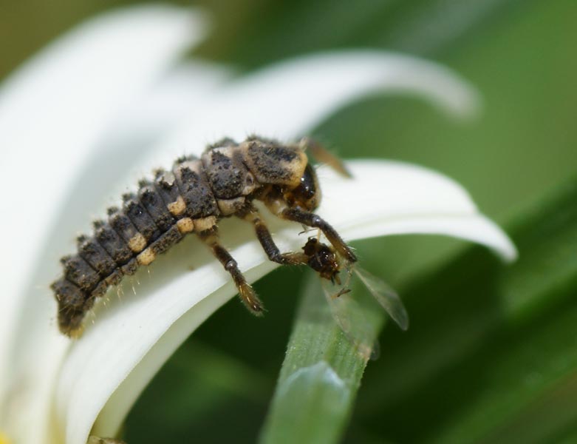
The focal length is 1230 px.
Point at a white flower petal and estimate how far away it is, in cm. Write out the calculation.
Pixel: (189, 290)
Edge pixels: (60, 382), (448, 179)
Span in the image = sqrt((448 - 60)^2 + (382 - 179)^2) = 438 px
Physical span: about 1.2 cm
Distance from the camera = focal length * physical span / span in the image = 1230 * 1.2 / 438 = 3.4 cm
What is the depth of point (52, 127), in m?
0.041
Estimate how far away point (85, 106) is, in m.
0.041
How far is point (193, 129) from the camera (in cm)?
4.2
